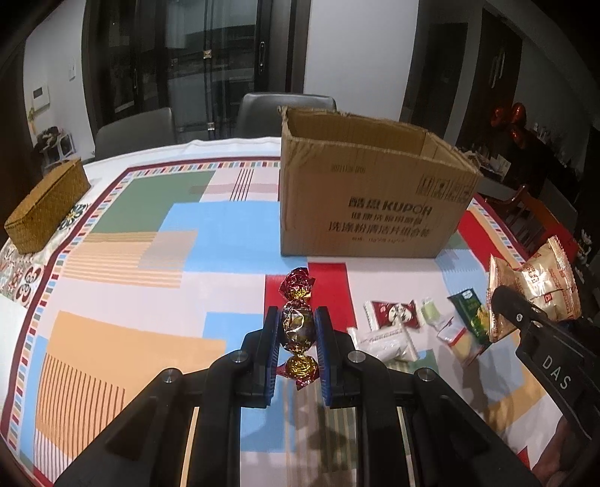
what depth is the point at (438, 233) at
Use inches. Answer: 10.3 inches
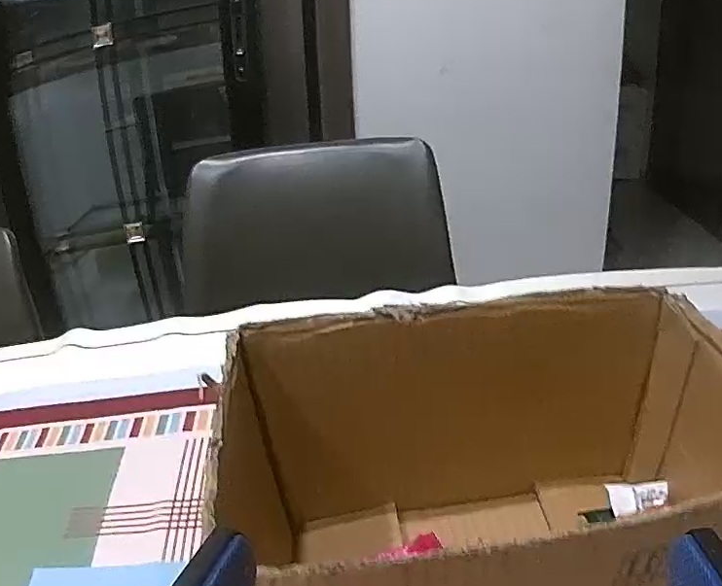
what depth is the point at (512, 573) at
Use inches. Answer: 6.7 inches
